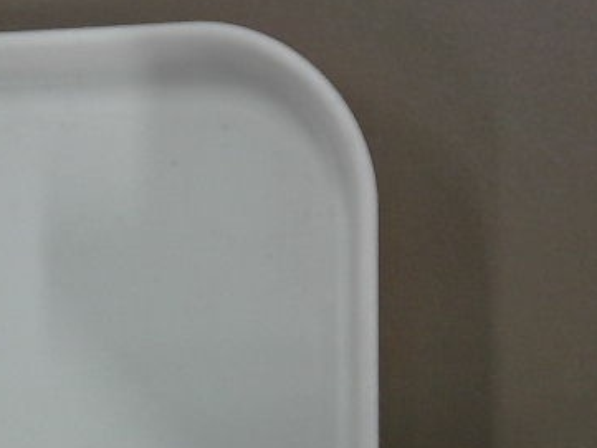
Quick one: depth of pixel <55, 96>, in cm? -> 16.4 centimeters
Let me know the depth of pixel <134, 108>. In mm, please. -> 160 millimeters
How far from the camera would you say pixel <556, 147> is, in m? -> 0.141 meters
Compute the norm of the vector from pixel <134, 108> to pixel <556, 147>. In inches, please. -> 3.4 inches
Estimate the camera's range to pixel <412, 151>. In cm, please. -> 14.8 centimeters
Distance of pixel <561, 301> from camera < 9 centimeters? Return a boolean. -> False
